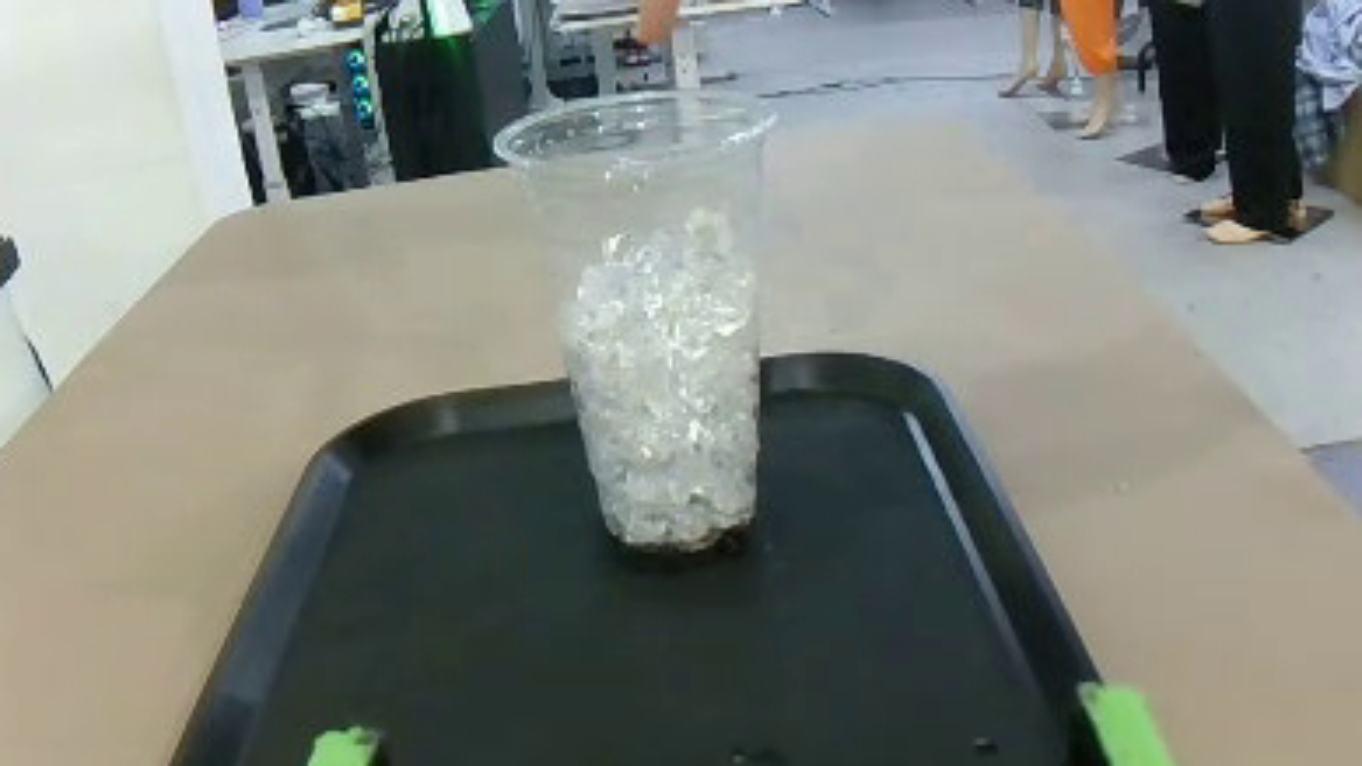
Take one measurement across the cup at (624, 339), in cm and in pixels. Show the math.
Actual span ≈ 14.8 cm
Endpoints: (616, 535), (635, 95)
Apparent span = √((635 − 616)² + (535 − 95)²) = 440 px
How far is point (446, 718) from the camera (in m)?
0.36
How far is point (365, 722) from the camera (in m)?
0.36
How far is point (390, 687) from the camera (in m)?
0.37
